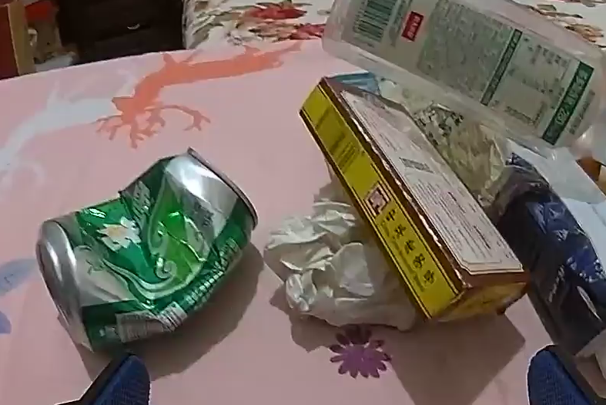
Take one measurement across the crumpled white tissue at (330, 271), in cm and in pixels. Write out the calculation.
Actual size ≈ 5.8 cm
Endpoints: (294, 216), (366, 325)
Size in the image = sqrt((366 - 294)^2 + (325 - 216)^2) = 131 px
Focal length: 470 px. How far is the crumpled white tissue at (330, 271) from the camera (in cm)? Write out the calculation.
Depth = focal length * actual size / size in the image = 470 * 5.8 / 131 = 20.8 cm
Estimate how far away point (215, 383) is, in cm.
19.5
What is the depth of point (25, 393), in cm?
18.2
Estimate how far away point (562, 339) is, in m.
0.207
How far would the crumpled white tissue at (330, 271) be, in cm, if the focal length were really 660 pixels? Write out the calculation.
Depth = focal length * actual size / size in the image = 660 * 5.8 / 131 = 29.2 cm
